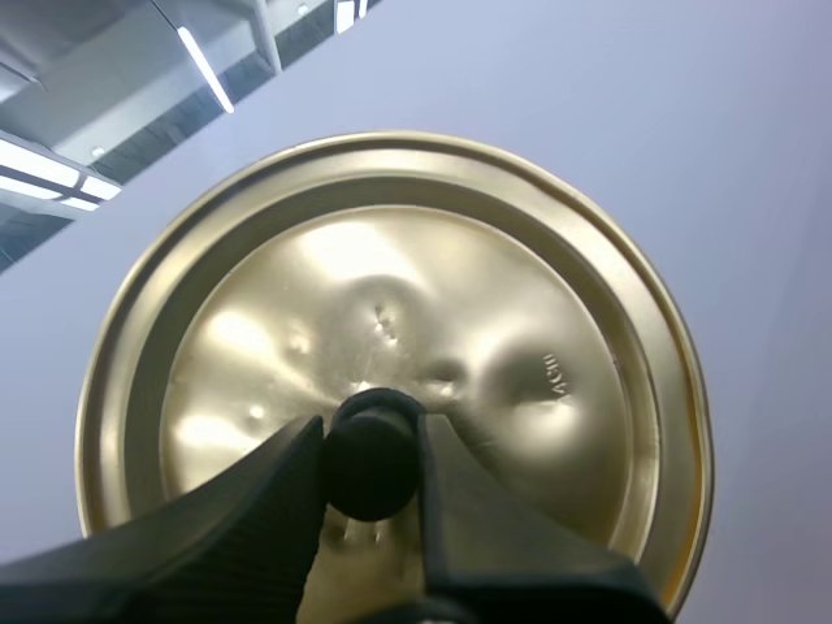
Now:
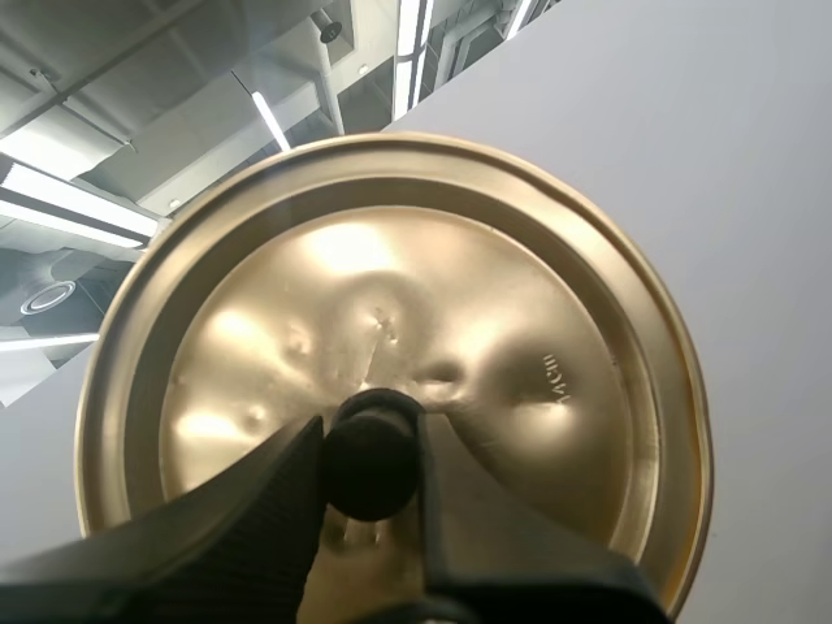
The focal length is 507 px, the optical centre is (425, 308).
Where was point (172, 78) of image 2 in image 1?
[82, 6]
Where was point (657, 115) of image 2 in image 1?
[595, 48]
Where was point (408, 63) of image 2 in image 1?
[350, 3]
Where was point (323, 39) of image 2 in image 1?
out of view
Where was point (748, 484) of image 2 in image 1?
hidden
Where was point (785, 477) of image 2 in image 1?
hidden
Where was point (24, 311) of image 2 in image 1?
out of view
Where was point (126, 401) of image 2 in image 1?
moved
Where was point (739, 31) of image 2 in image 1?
out of view
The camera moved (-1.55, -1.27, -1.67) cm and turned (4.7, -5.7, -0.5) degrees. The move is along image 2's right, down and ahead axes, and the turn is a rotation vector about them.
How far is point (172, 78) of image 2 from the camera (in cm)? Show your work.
In image 1: (82, 6)
Lens distortion: small
Without the rotation = (82, 6) rotated by (-4.7, 5.7, 0.5) degrees = (166, 72)
Parallax in x = 166 - 172 = -6 px, too small to triangulate
Estimated depth ~ 194.5 cm
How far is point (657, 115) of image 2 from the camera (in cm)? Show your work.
In image 1: (595, 48)
Lens distortion: small
Without the rotation = (595, 48) rotated by (-4.7, 5.7, 0.5) degrees = (648, 91)
Parallax in y = 91 - 115 = -24 px
Pixels from centre = 91 - 308 = -217 px
Depth = (focal length * move down - pixels from centre * move ahead) / parallax = (507 * (-1.27) - (-217) * (-1.67)) / (-24) = (-643.89 - 362.39) / (-24) = -1006.28 / (-24) = 41.9 cm
